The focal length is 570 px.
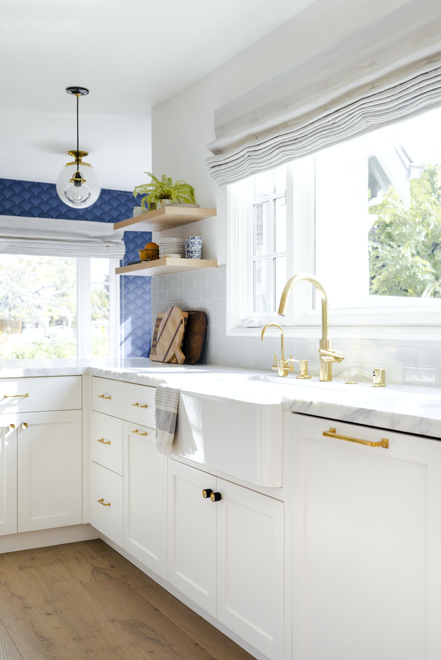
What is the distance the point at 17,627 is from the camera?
209cm

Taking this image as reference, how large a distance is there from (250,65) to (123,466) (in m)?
1.98

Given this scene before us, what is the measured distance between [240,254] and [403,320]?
43.5 inches

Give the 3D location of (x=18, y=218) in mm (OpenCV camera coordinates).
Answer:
(-1959, -1085, 5562)

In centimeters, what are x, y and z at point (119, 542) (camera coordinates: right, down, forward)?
(-46, 97, 261)

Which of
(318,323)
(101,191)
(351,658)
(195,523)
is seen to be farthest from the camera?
(101,191)

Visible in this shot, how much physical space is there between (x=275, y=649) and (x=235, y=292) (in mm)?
1692

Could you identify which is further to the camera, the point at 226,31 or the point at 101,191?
the point at 101,191

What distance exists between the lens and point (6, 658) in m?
1.88

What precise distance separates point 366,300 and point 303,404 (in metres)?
0.92

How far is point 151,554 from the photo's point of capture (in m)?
2.30

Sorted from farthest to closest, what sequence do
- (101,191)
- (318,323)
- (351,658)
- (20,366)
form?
1. (101,191)
2. (20,366)
3. (318,323)
4. (351,658)

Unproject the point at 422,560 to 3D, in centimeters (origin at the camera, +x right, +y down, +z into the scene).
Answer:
(41, 47, 117)

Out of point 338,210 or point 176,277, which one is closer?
point 338,210

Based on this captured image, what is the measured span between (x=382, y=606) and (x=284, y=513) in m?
0.37

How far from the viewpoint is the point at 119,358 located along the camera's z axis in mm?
3611

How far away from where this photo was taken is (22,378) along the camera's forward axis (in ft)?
9.23

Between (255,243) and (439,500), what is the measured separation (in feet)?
6.27

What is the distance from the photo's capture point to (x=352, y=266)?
2.35 meters

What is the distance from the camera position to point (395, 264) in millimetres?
2152

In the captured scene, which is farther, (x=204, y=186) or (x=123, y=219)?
(x=123, y=219)

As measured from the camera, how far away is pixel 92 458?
2.92 meters

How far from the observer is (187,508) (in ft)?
6.63
